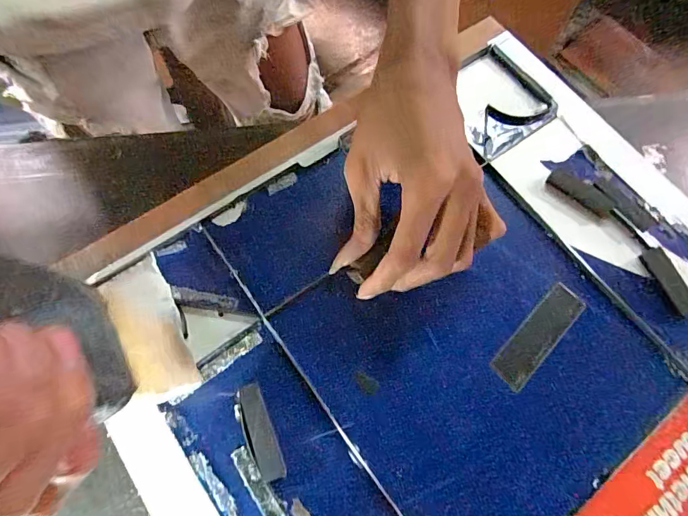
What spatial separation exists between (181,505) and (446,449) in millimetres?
158

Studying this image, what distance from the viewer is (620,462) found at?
0.24 metres

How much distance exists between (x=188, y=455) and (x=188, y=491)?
0.059 ft

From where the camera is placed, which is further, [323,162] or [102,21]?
[102,21]

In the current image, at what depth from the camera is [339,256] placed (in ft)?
0.87

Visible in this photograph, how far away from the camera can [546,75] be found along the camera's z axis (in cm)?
34.6

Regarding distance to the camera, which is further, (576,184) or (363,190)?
(576,184)

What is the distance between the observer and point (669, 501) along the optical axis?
23.7 centimetres

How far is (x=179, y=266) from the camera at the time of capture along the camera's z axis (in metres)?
0.27

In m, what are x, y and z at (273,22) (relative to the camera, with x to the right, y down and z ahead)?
(-0.090, -0.302, 0.519)

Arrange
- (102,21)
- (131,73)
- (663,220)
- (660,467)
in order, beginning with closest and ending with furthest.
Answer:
(660,467) < (663,220) < (102,21) < (131,73)

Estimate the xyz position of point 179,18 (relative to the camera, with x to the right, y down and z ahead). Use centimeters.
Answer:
(-18.7, -27.2, 46.0)

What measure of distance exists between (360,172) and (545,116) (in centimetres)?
18.1

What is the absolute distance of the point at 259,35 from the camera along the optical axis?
0.52 metres

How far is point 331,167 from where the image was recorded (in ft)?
0.97

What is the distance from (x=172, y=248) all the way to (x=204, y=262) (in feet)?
0.08

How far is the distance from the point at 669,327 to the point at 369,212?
0.21 m

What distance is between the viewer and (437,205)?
0.21 m

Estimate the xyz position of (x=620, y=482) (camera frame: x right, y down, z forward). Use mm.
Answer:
(163, 132, 239)

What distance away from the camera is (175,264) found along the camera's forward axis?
0.27 meters

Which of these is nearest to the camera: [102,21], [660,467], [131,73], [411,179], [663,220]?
[411,179]

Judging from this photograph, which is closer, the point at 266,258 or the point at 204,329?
the point at 204,329

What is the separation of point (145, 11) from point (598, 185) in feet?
1.54
